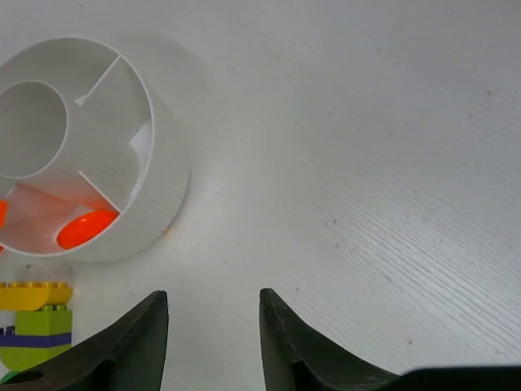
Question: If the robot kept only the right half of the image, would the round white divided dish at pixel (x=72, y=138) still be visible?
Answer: No.

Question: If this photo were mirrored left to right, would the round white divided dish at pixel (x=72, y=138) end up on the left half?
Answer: No.

